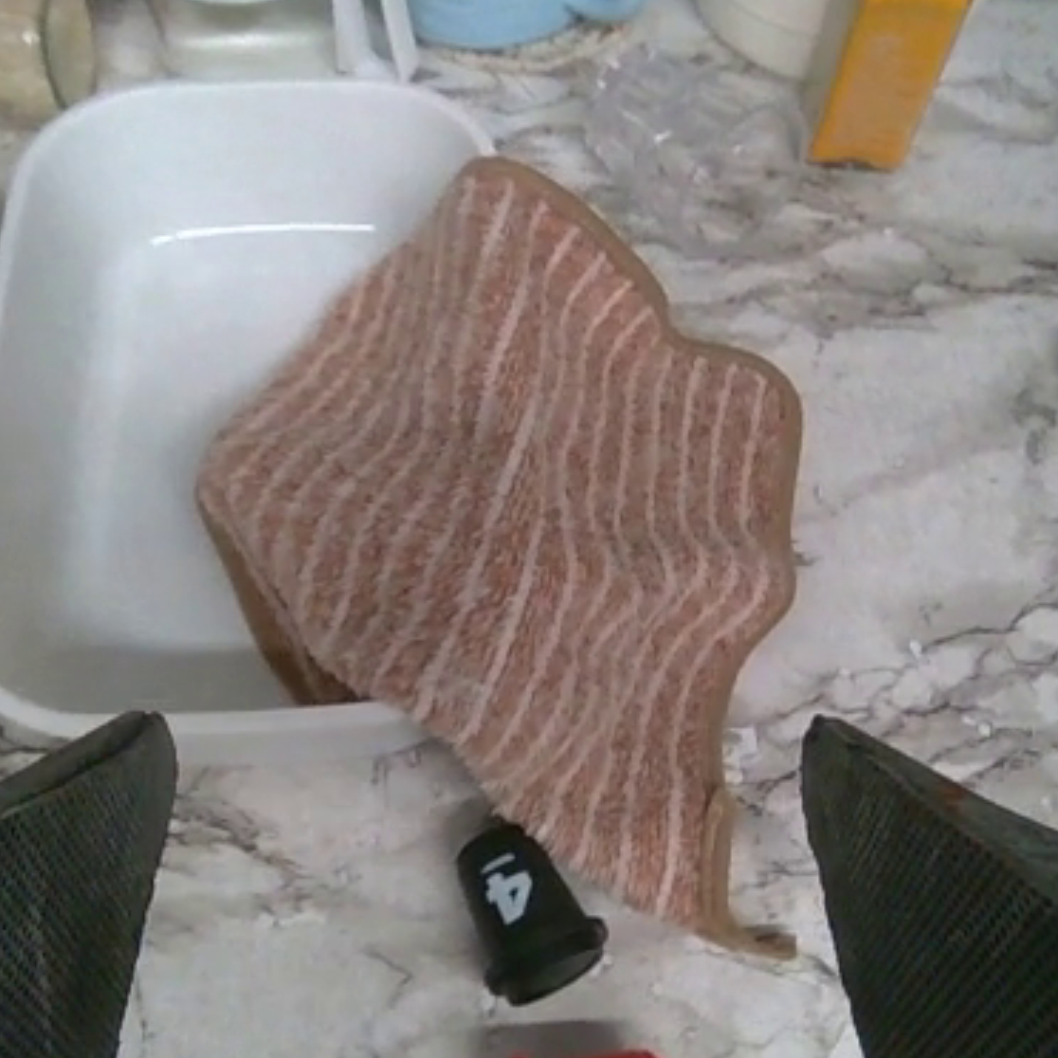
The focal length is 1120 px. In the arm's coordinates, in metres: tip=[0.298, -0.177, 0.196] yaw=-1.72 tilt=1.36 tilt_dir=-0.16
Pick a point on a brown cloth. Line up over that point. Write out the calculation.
Brown cloth: pixel (499, 513)
Where the gripper would land: (447, 975)
Offset right in the image ≈ 0.013 m
Offset up in the image ≈ 0.110 m
Image right, in the arm's axes = (cos(yaw), sin(yaw)) = (cos(-1.72), sin(-1.72)) = (-0.149, -0.989)
Image up, in the arm's axes = (-sin(yaw), cos(yaw)) = (0.989, -0.149)
Move = offset right × image right + offset up × image up = 0.013 × (-0.149, -0.989) + 0.110 × (0.989, -0.149) = (0.107, -0.029) m
New position = tip + move = (0.298, -0.177) + (0.107, -0.029) = (0.405, -0.206) m
Length of the move = √(0.107² + (-0.029)²) = 0.111 m
Lined up before the move (within 0.02 m)? 0.111 ≥ 0.02, so no
